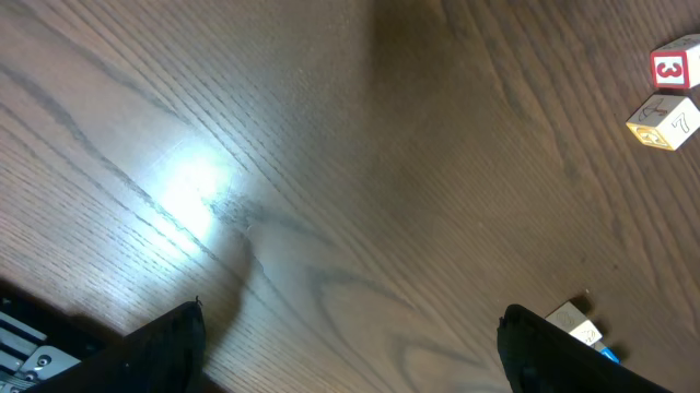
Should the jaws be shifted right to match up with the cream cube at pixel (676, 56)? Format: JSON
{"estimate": true}
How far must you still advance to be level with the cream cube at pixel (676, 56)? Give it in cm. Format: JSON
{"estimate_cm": 21.2}
